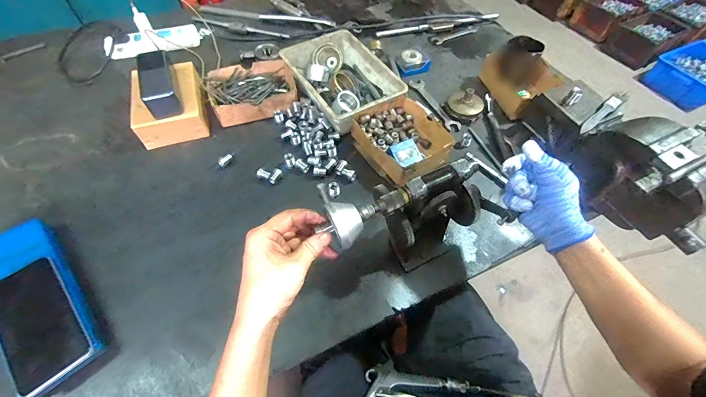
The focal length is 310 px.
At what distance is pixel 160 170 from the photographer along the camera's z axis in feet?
1.928

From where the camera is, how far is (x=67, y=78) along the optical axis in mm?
707

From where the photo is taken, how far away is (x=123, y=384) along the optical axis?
389mm

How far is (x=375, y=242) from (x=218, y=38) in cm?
68.5

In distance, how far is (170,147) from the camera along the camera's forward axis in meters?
0.616

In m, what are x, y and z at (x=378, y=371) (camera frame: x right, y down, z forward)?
(0.043, 0.295, 0.533)

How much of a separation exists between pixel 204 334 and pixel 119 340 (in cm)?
10.8

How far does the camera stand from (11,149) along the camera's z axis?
588mm

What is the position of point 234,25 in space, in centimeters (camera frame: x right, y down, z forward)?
(-31.5, -46.0, 82.7)

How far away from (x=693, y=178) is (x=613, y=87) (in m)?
1.946

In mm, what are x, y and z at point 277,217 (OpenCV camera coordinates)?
(-76, 19, 313)

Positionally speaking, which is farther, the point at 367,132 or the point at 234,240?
the point at 367,132

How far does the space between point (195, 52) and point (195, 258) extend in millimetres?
557

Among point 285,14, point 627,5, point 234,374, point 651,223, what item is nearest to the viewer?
point 234,374

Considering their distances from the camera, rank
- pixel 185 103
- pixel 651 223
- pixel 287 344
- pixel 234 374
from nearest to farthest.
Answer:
pixel 234 374 < pixel 287 344 < pixel 651 223 < pixel 185 103

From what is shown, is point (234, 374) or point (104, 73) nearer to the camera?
point (234, 374)

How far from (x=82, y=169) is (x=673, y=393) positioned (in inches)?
35.51

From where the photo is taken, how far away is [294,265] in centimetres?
29.1

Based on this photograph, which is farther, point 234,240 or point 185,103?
point 185,103

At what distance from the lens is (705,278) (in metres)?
1.175

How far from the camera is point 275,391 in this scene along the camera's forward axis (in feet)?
2.959

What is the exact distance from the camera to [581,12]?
2.037m

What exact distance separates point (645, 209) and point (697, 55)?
2.119 meters
